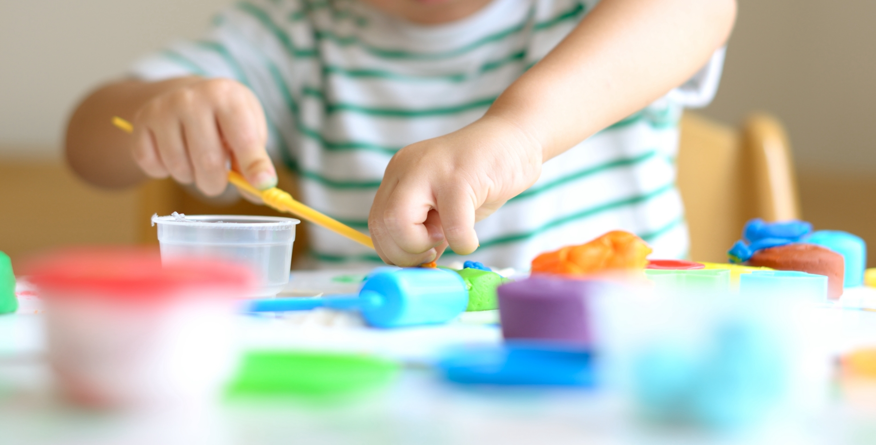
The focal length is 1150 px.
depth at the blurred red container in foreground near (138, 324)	33.3 centimeters
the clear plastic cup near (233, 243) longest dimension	7.2 centimeters
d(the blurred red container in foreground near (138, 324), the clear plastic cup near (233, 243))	24.2 centimeters
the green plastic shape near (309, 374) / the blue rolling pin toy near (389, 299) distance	11.5 centimeters
